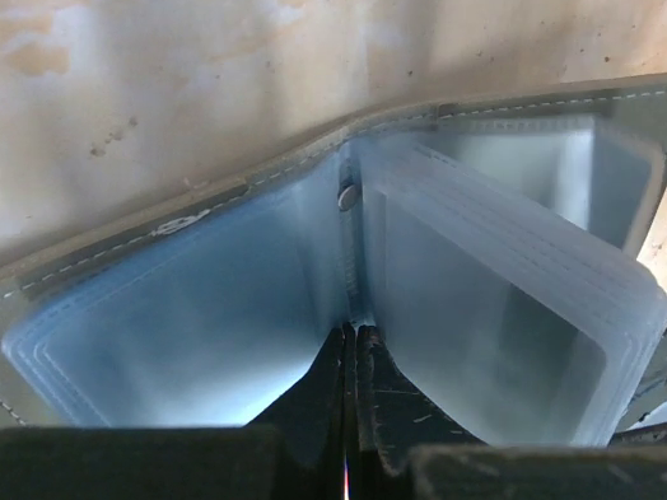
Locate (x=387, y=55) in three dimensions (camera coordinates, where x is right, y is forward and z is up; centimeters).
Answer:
(1.1, 10.8, 3.8)

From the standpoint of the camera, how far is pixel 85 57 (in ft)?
0.268

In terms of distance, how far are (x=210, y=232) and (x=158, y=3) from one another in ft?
0.131

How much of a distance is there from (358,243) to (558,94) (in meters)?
0.056

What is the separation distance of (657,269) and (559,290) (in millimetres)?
208

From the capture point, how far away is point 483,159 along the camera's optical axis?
123mm

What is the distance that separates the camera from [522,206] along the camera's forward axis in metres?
0.097

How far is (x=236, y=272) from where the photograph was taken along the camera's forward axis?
0.113 metres

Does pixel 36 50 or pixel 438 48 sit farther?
pixel 438 48

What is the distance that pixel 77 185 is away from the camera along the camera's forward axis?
0.092 metres

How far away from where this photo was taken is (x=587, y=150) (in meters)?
0.127

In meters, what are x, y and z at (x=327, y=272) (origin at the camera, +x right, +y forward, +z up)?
(-0.001, 0.128, -0.005)

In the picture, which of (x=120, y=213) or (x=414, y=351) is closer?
(x=120, y=213)

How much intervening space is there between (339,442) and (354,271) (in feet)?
0.195

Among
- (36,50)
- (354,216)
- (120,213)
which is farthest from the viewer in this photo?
(354,216)

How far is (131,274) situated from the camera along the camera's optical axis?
0.331 feet

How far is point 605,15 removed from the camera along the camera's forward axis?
13.4 centimetres

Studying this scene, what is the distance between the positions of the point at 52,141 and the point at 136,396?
53 mm

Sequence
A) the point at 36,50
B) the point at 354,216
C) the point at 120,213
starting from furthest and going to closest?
1. the point at 354,216
2. the point at 120,213
3. the point at 36,50

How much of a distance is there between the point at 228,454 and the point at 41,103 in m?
0.070

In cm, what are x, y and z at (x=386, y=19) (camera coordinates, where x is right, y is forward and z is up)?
(1.0, 10.3, 4.3)

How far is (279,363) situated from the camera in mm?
133
